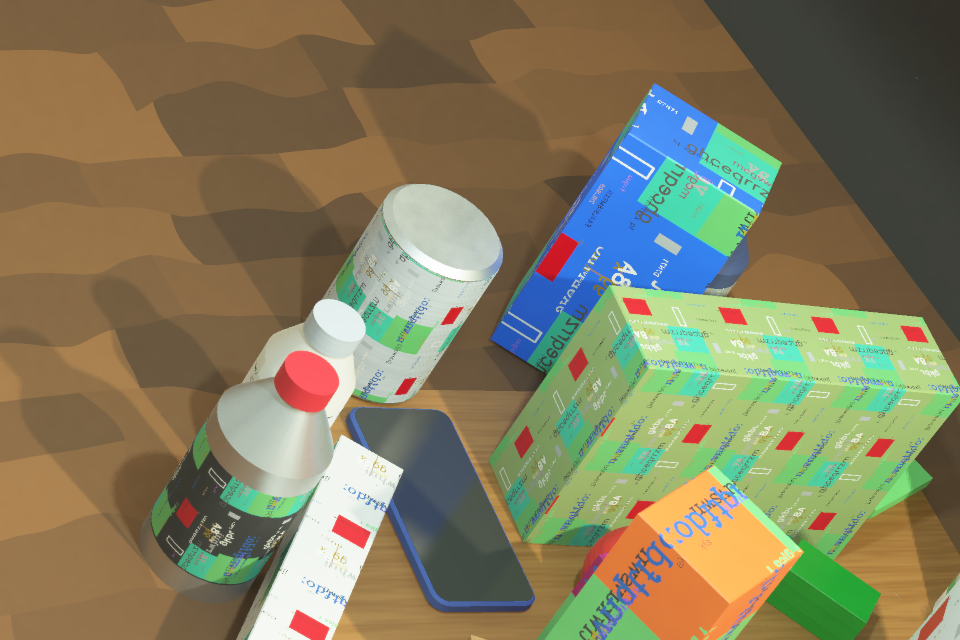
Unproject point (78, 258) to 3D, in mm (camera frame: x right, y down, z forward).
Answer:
(-223, -34, 2002)

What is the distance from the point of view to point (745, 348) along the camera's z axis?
197.1 cm

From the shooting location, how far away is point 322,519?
1867 millimetres

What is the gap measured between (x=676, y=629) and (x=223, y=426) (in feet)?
0.819

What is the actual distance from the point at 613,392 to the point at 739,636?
0.602 ft

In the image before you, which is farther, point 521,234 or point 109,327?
point 521,234

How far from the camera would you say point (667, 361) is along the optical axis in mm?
1929

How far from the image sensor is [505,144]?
227.2cm

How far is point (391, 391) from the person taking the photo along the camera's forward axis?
202.0 centimetres

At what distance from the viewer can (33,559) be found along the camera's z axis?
182.2 cm

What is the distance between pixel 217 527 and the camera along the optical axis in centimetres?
182.3

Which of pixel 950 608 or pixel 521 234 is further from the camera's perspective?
pixel 521 234

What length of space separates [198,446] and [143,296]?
0.204 meters

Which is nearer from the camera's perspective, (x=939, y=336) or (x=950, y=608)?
(x=950, y=608)

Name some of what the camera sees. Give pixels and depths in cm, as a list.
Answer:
- block (824, 596): 205.2 cm
- box (728, 405): 196.8 cm

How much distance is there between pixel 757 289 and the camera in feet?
7.512

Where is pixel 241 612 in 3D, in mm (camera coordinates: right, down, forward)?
(-123, 151, 1865)

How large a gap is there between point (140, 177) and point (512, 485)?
0.283m
